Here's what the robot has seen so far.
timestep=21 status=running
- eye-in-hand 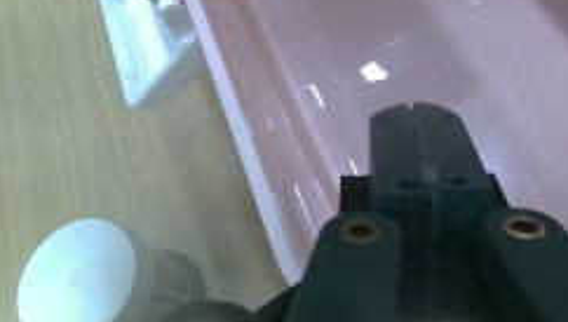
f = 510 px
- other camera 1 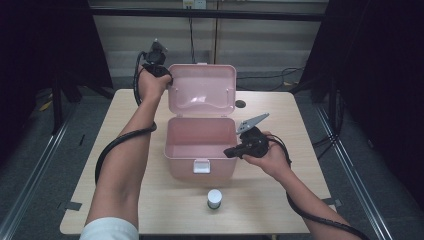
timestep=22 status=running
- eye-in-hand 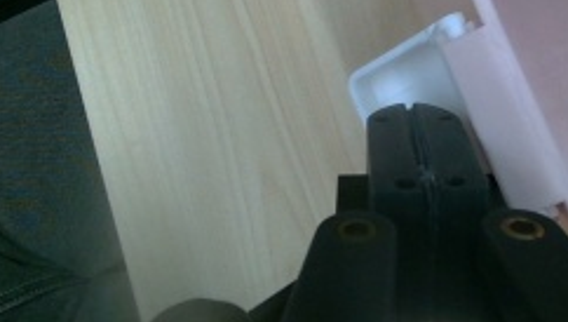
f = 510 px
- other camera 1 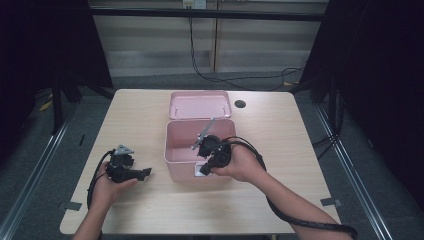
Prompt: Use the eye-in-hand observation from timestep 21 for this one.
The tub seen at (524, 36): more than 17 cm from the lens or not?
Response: yes

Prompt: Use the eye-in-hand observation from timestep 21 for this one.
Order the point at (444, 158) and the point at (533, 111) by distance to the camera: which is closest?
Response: point at (444, 158)

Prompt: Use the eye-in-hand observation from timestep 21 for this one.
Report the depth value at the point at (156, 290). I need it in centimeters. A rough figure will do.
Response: 19

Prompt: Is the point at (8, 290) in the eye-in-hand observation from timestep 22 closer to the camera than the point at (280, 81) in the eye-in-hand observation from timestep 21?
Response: no

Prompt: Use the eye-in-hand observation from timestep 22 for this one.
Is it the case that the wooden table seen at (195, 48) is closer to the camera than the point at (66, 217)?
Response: yes

